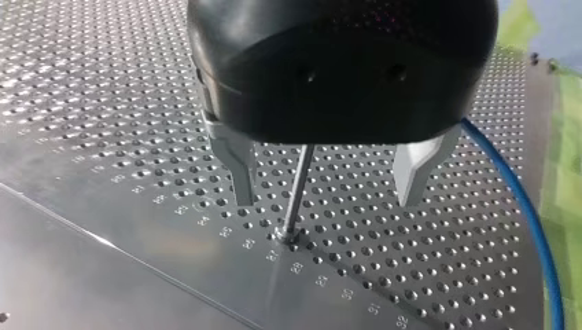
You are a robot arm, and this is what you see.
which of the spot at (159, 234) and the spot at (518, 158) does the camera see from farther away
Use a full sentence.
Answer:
Between the spot at (159, 234) and the spot at (518, 158), the more distant from the lens is the spot at (518, 158).
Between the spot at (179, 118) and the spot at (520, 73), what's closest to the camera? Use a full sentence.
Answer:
For the spot at (179, 118) versus the spot at (520, 73), closer to the camera is the spot at (179, 118).
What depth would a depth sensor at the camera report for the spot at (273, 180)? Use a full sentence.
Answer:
From where the picture was taken, the spot at (273, 180) is about 0.367 meters away.
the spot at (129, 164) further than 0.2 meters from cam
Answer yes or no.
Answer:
yes
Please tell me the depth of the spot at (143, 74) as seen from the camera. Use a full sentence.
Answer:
The photo places the spot at (143, 74) at a depth of 0.458 meters.
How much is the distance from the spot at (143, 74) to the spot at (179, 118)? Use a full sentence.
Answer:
From the spot at (143, 74) to the spot at (179, 118) it is 0.090 meters.
